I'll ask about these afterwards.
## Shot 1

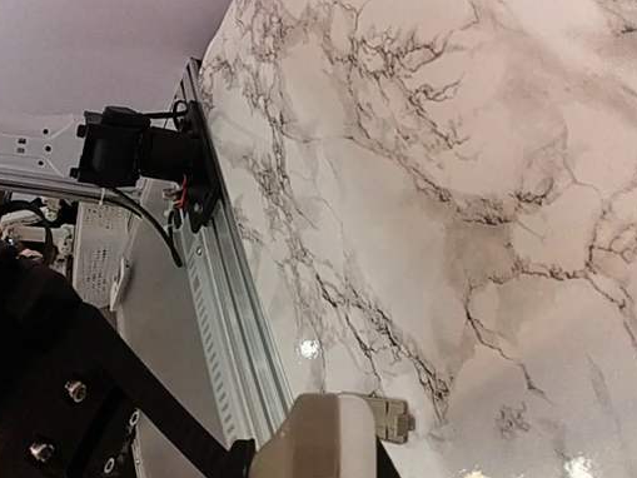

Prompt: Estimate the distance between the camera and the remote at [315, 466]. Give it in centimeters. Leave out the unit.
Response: 6.0

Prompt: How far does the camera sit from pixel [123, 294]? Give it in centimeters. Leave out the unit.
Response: 81.5

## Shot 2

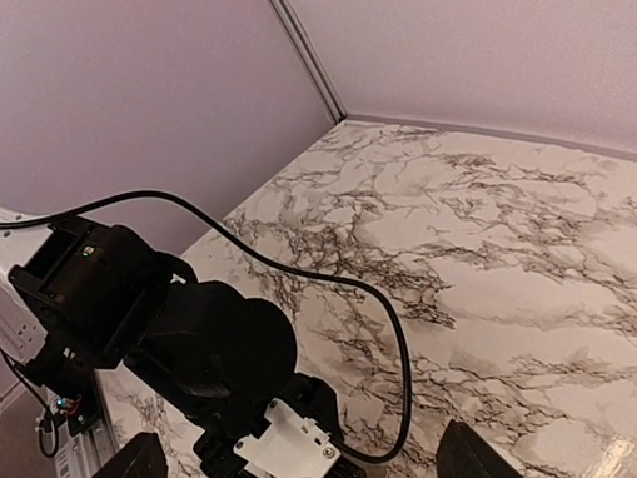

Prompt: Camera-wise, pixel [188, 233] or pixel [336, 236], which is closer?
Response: pixel [336, 236]

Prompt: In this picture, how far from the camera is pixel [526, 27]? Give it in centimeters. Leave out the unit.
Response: 49.0

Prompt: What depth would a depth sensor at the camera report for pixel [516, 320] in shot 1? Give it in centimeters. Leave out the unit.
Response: 16.7

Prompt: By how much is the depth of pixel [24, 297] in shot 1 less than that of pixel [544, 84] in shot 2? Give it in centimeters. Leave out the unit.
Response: 43.3

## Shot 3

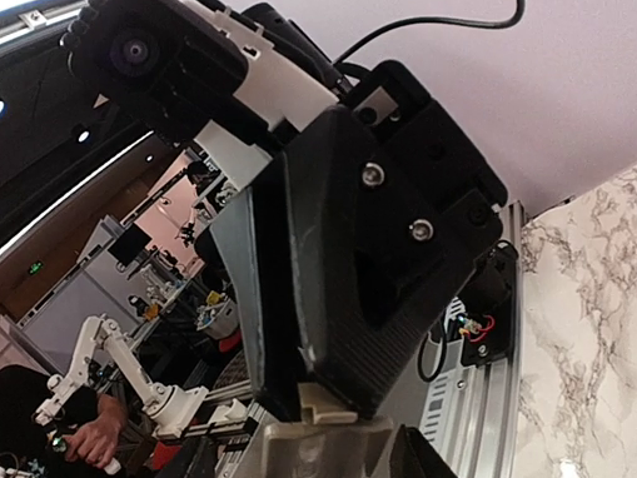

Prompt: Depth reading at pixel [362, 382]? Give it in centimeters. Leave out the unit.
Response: 7.1

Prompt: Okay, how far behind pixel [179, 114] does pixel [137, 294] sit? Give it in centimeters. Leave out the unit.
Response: 307.2

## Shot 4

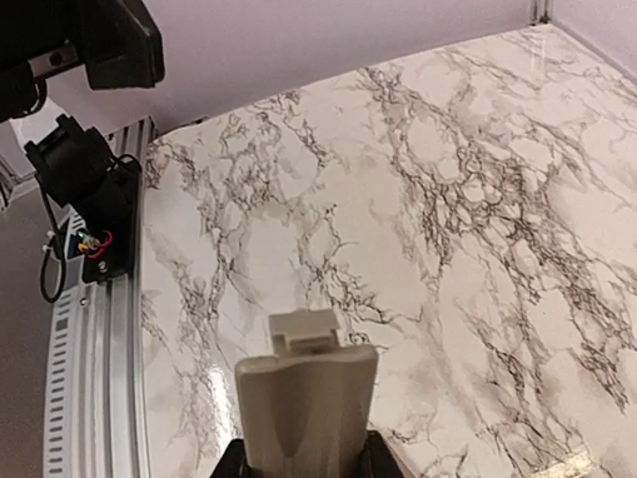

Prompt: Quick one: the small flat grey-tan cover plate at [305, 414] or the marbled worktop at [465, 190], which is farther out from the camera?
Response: marbled worktop

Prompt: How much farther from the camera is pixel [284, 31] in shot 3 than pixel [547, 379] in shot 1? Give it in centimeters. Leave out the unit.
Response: 4.4

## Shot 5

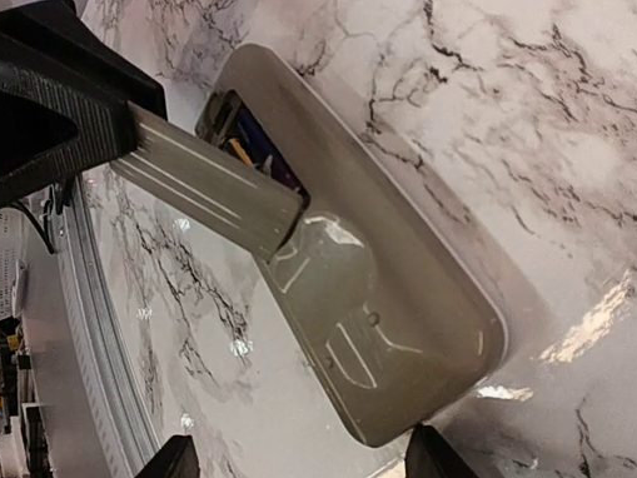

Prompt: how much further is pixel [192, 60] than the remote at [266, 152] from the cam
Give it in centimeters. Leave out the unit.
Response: 8.4

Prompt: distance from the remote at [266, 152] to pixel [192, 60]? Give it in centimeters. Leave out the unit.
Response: 11.9

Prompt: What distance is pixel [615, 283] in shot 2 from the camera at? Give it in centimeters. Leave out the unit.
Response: 35.4

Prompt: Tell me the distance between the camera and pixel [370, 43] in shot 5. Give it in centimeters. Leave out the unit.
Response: 12.1

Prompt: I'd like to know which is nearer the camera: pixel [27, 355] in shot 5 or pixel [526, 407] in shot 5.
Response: pixel [526, 407] in shot 5

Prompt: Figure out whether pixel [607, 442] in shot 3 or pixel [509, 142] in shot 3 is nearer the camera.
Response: pixel [607, 442] in shot 3

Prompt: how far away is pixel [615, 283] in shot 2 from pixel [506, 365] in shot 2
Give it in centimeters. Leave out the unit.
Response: 14.0

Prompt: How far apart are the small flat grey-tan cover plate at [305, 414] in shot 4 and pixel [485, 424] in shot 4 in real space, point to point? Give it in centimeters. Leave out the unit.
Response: 27.3

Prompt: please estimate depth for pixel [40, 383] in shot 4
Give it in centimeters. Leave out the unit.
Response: 38.0

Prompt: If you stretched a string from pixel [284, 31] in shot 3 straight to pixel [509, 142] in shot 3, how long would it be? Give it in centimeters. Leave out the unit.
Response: 51.6

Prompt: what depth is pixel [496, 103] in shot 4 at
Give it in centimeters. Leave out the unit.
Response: 50.3

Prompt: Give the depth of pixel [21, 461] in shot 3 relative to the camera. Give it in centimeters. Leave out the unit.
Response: 66.6

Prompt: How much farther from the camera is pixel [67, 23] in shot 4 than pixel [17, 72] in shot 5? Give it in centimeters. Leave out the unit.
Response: 4.6

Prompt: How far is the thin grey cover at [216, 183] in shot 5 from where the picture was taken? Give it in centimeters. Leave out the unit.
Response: 10.6

